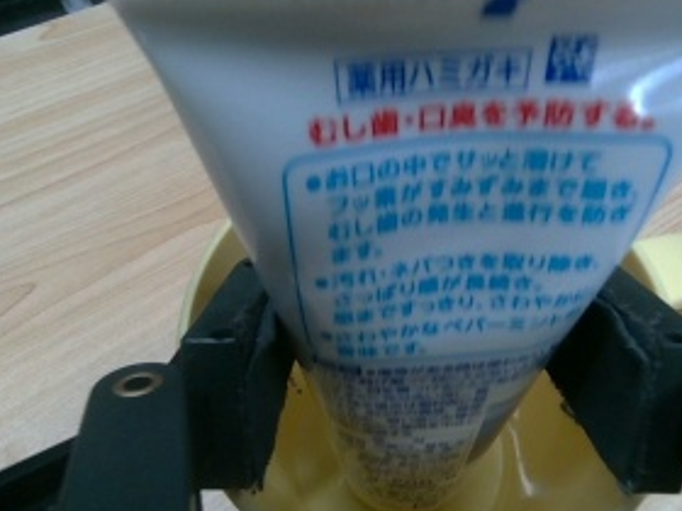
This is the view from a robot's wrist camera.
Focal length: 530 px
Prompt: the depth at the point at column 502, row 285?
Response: 5.9 cm

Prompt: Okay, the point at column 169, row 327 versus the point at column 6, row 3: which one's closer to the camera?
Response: The point at column 169, row 327

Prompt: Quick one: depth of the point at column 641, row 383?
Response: 6.7 cm

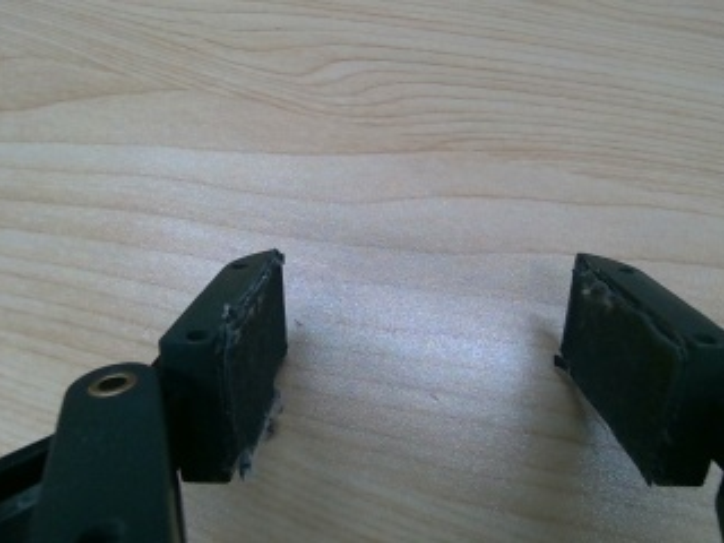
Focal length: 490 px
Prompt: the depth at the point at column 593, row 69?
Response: 14.5 cm

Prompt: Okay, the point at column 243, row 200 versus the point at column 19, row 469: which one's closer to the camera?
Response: The point at column 19, row 469

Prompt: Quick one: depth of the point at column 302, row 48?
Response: 15.3 cm

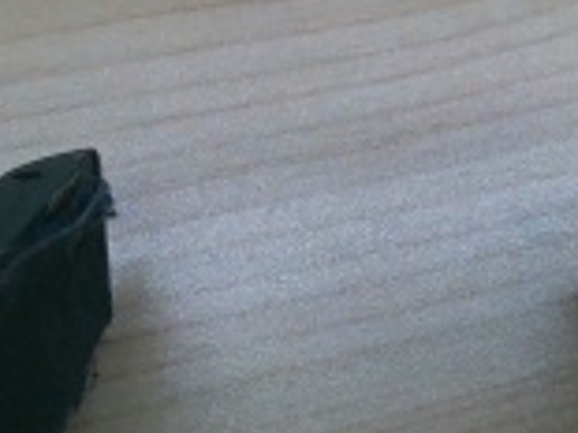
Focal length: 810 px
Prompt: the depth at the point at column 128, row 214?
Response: 11.3 cm

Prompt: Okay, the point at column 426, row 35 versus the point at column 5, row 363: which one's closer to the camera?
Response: The point at column 5, row 363

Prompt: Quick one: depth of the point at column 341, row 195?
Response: 11.4 cm

